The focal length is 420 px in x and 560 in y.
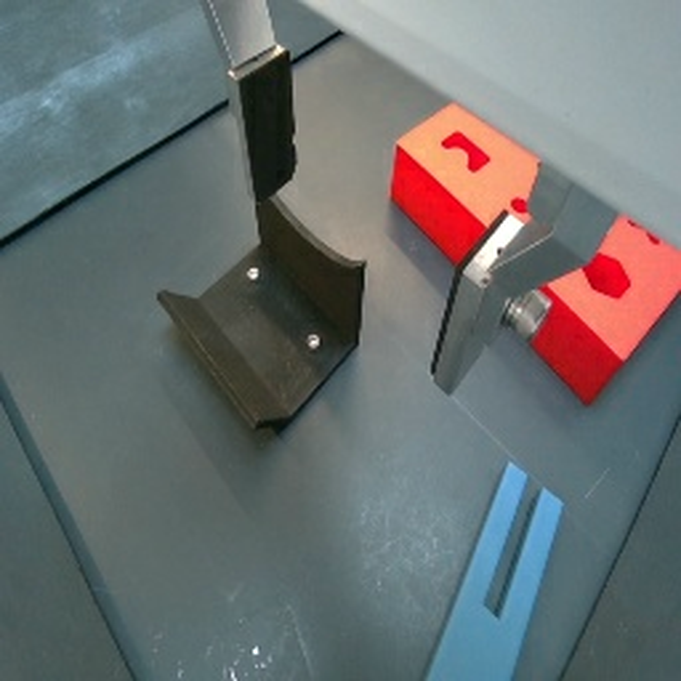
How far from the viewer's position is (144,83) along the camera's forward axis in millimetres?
441

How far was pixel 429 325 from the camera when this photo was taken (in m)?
0.354

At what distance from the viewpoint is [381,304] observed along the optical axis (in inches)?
14.32

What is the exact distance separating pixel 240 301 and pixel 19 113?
26.0 centimetres

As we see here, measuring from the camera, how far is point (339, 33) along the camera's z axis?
0.567 meters

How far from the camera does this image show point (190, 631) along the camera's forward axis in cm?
25.2

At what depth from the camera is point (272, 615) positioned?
257mm

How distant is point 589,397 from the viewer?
318mm

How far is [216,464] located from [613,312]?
0.299m

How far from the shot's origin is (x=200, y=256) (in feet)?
1.265

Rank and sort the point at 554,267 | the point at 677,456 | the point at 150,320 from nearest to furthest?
the point at 554,267, the point at 677,456, the point at 150,320

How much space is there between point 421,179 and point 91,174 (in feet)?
1.078

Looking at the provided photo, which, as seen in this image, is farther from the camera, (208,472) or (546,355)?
(546,355)

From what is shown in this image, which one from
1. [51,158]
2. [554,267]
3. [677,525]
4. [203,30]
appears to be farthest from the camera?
[203,30]

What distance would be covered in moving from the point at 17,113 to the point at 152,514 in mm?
324

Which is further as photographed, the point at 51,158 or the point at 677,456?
the point at 51,158

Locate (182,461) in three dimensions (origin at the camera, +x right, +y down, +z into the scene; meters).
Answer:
(-0.109, 0.066, 0.300)

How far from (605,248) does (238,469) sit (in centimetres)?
31.2

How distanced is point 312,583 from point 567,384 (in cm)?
23.0

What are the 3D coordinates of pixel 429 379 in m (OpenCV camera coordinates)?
(0.077, 0.023, 0.332)

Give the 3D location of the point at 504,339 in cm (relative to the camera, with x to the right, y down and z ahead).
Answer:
(14.5, -0.1, 34.9)

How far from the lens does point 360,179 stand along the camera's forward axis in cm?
43.5

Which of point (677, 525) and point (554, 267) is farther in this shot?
point (677, 525)
